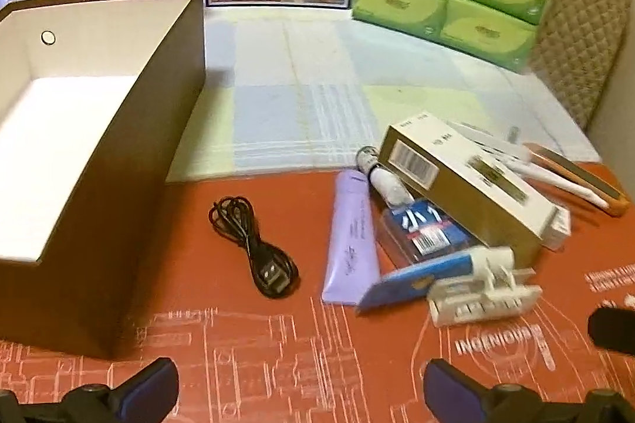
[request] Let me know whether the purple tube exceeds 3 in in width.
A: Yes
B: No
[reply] B: No
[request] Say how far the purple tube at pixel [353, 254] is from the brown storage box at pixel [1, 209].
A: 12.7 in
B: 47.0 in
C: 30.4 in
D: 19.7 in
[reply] A: 12.7 in
